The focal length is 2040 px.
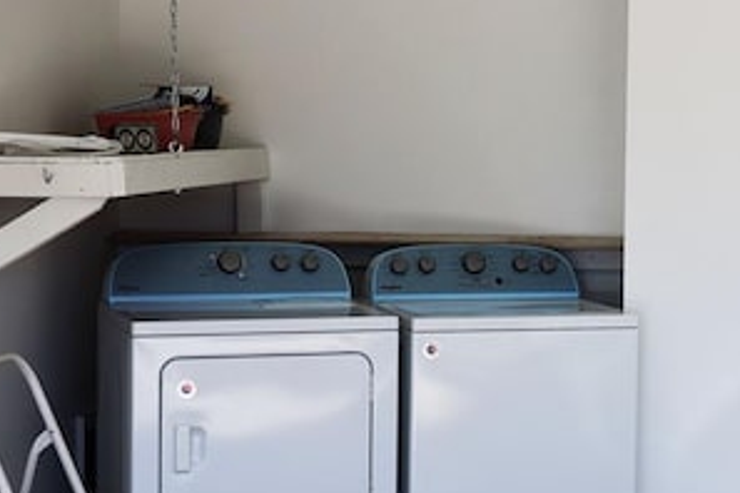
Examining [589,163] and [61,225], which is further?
[589,163]

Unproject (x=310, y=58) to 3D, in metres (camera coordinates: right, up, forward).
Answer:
(-0.20, 0.64, 7.01)

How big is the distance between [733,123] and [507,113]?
100cm

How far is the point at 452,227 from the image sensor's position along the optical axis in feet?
22.8

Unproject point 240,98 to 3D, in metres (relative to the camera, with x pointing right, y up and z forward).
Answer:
(-0.44, 0.51, 7.02)

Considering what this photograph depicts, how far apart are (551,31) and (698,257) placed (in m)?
1.13

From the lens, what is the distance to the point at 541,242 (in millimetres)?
6711

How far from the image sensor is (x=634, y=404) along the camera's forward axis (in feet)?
19.8

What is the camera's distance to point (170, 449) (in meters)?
5.65

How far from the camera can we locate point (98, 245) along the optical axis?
22.5ft

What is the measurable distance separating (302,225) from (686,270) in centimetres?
144

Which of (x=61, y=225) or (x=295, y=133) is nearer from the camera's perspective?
(x=61, y=225)

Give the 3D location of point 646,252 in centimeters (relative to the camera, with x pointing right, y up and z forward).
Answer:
(85, -2, 621)

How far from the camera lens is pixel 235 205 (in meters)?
6.99

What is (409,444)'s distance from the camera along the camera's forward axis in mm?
5883

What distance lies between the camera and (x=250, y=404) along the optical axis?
5.70 meters

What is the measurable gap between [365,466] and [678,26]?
5.44 feet

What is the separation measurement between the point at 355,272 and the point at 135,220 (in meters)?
0.79

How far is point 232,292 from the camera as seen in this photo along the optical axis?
6.29 metres

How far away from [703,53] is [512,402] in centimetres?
123

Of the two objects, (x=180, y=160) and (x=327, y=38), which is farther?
(x=327, y=38)
